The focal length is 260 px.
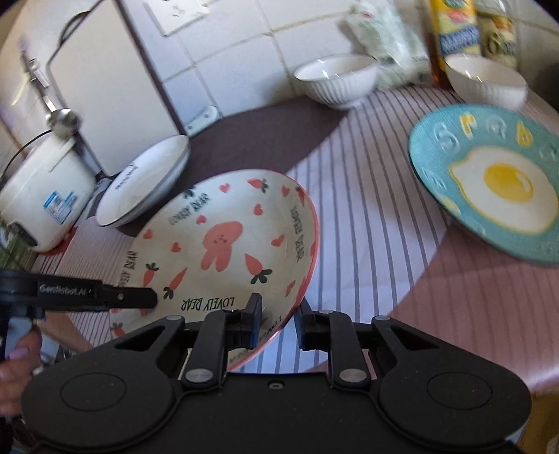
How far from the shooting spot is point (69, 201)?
0.455m

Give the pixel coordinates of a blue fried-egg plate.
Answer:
[495,182]

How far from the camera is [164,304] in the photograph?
0.192m

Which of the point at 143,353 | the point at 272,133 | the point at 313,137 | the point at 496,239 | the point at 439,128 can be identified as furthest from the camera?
the point at 272,133

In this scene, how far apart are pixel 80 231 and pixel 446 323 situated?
1.969 feet

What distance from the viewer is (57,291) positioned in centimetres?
11.3

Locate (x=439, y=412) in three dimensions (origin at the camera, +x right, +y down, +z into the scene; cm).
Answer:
(3.5, 3.6, 3.8)

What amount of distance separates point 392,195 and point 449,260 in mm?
78

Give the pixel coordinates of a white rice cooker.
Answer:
(42, 195)

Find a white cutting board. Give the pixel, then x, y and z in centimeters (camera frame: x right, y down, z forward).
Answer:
(104,80), at (-33.1, -31.4, 35.1)

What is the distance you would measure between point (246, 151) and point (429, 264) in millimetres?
271

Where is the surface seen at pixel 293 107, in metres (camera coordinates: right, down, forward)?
(0.030, -0.217, 0.378)

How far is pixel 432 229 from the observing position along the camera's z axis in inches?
6.84

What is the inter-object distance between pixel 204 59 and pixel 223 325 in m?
0.462

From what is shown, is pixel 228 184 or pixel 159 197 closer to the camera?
pixel 228 184

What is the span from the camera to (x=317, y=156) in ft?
0.901

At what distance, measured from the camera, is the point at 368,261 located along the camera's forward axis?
180 mm

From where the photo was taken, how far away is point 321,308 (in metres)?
0.172

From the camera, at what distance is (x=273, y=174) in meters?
0.207

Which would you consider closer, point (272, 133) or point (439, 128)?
point (439, 128)
